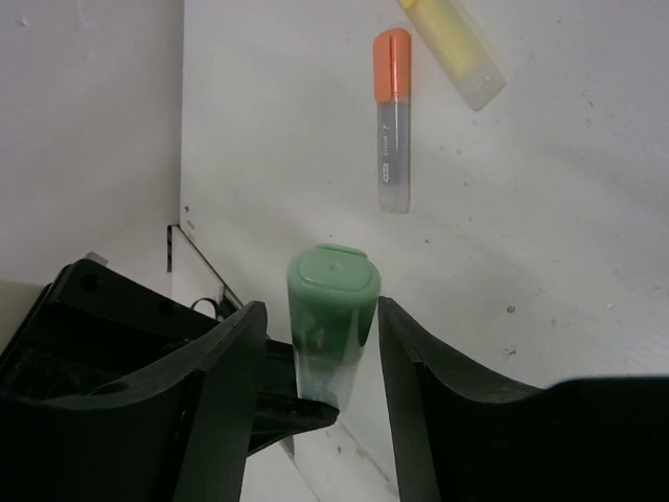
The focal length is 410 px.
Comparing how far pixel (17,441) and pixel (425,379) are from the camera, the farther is pixel (425,379).
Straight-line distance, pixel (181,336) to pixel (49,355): 4.8 centimetres.
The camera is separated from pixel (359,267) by 10.5 centimetres.
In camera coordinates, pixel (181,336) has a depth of 17.9 centimetres.
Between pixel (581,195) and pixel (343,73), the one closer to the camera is pixel (581,195).
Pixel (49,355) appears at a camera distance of 15.5 centimetres.
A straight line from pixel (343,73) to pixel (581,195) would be 19.6 centimetres long.
